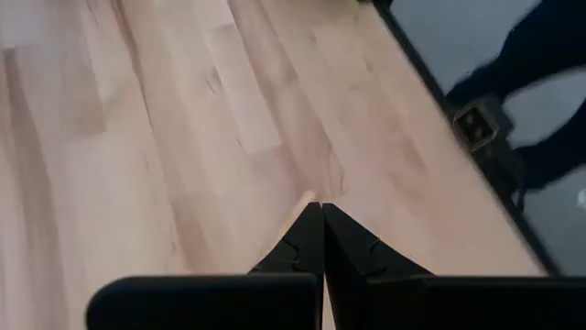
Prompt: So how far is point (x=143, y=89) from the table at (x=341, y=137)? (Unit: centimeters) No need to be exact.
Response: It comes to 24 cm.

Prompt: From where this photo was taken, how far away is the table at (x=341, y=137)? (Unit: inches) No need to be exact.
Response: 14 in from the camera.

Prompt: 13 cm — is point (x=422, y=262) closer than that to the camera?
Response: No.

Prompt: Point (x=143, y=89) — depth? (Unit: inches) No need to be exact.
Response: 14 in from the camera.

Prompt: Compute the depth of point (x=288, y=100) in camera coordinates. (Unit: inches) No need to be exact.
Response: Approximately 14 in.

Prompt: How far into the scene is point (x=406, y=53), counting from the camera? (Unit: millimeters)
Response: It's 402 mm away.

